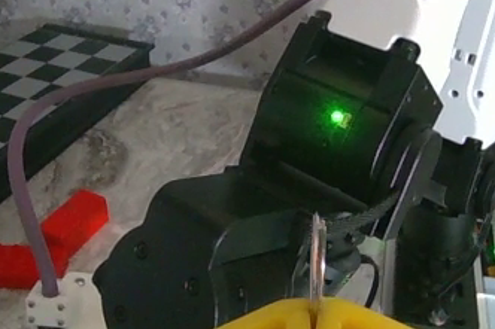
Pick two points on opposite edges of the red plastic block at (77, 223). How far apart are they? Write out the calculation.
Actual size ~ 3.6 cm
Endpoints: (61, 207), (90, 235)
Size in the image = sqrt((90 - 61)**2 + (235 - 207)**2) = 40 px
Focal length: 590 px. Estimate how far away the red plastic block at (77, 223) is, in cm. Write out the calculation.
Depth = focal length * actual size / size in the image = 590 * 3.6 / 40 = 53.1 cm
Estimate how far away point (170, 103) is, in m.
0.745
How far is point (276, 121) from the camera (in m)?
0.278
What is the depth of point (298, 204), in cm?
24.9
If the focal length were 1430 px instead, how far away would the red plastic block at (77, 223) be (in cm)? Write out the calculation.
Depth = focal length * actual size / size in the image = 1430 * 3.6 / 40 = 128.7 cm
